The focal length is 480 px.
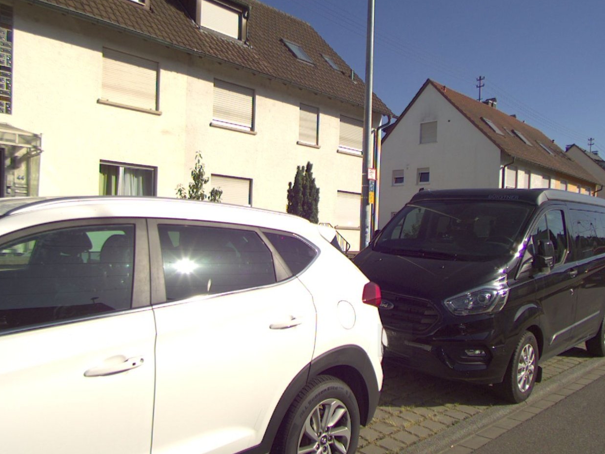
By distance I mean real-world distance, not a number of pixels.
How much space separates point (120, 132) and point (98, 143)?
0.64m

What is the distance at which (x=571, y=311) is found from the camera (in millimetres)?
5477

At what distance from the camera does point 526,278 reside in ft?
15.6

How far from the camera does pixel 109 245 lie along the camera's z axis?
2120 millimetres

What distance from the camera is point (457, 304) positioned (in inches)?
180

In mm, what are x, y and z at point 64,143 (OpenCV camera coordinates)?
(-5521, -1874, 10796)

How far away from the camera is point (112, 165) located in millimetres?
12061

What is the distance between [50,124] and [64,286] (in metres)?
9.44

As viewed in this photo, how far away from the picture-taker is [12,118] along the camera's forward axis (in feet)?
32.9

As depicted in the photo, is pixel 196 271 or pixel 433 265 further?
pixel 433 265

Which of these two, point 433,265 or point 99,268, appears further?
point 433,265

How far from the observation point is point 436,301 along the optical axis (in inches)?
177

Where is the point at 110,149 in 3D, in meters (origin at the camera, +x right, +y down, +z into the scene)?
(-4.75, -1.86, 11.65)

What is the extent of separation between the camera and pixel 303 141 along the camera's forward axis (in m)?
16.4

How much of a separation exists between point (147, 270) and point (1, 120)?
992 centimetres

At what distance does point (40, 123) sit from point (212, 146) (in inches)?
185

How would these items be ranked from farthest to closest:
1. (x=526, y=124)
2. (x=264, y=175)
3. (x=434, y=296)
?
(x=526, y=124) → (x=264, y=175) → (x=434, y=296)

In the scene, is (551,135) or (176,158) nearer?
(176,158)

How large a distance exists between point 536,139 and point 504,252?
3414cm

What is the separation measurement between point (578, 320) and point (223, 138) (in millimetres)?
10528

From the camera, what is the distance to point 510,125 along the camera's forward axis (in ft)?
110

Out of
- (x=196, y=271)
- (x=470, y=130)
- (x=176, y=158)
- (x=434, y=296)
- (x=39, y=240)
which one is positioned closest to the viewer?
(x=39, y=240)

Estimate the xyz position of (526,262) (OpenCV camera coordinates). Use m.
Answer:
(2.09, 0.33, 4.77)
